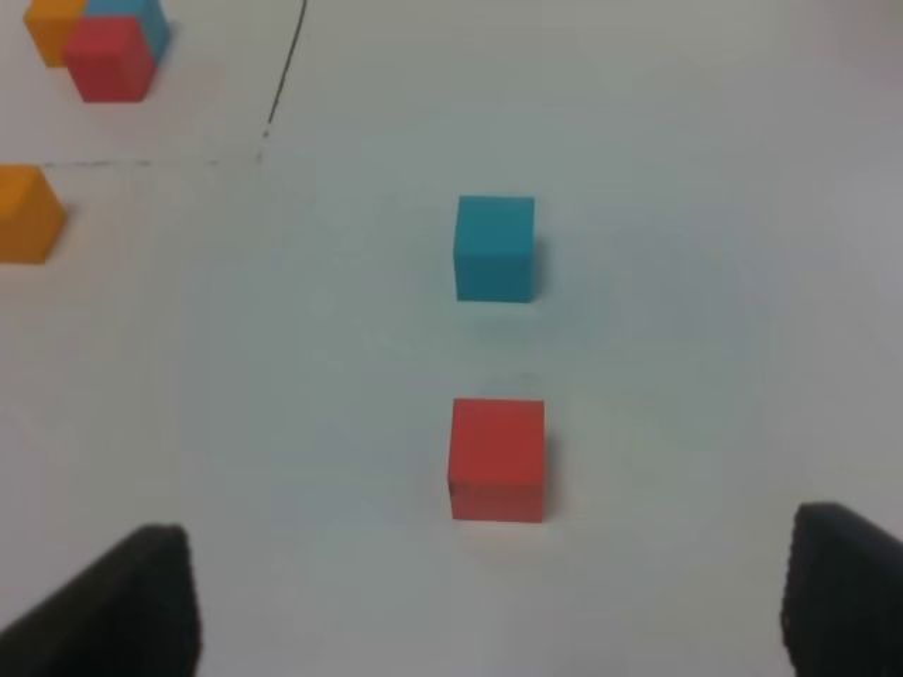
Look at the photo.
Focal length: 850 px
Someone wants to drag the orange block at (33, 215) to the teal-blue block at (494, 233). Do they drag it right or left in the picture?
right
State whether the red block at (497, 457) appears to the right or left of the fingertips in the image.
right
In the camera image, is the red block at (497, 457) up or down from the orange block at (33, 215)?
down
If the gripper were moved 600 mm forward, would its fingertips stop short of the orange block at (33, 215)? Reply YES or NO.
NO
